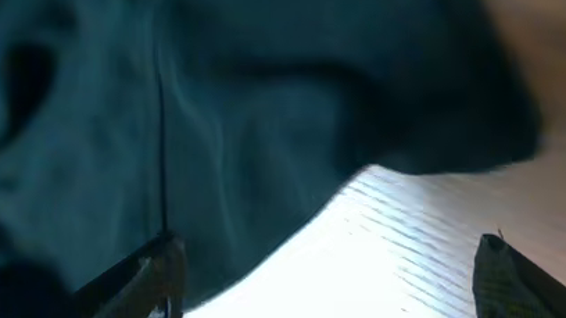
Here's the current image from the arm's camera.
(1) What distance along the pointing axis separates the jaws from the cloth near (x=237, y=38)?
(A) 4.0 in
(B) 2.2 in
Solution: (A) 4.0 in
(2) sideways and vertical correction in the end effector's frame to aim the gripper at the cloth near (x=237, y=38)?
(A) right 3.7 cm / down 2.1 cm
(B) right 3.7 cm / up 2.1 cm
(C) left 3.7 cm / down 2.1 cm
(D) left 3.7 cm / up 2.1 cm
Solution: (D) left 3.7 cm / up 2.1 cm
